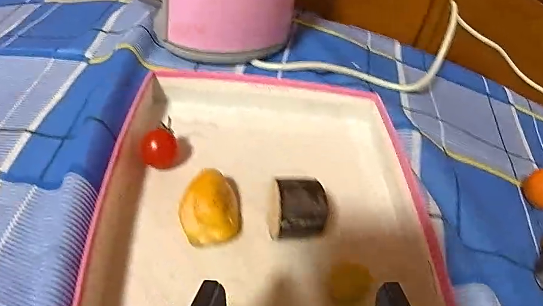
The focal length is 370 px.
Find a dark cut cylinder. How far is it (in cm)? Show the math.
Location: (300, 208)
Edge pixels: (297, 178), (299, 238)
Apparent span = sqrt((299 - 297)**2 + (238 - 178)**2) = 60 px
True span ~ 3.2 cm
Depth = focal length * true span / apparent span = 370 * 3.2 / 60 = 19.7 cm
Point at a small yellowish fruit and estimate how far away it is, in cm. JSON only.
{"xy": [349, 283], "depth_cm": 18.9}
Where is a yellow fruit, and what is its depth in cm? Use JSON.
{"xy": [210, 206], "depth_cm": 19.4}
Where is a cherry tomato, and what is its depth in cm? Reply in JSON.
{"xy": [159, 147], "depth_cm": 21.9}
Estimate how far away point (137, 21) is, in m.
0.336
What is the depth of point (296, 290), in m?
0.198
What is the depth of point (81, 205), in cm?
17.7
